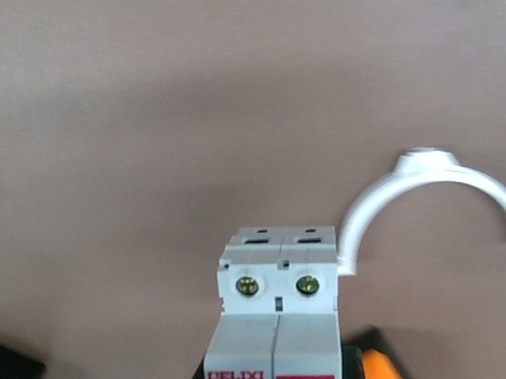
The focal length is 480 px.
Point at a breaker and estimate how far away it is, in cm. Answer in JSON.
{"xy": [279, 359], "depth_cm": 12.6}
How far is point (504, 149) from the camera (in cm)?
29.8
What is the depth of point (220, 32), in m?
0.291
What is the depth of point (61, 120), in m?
0.315
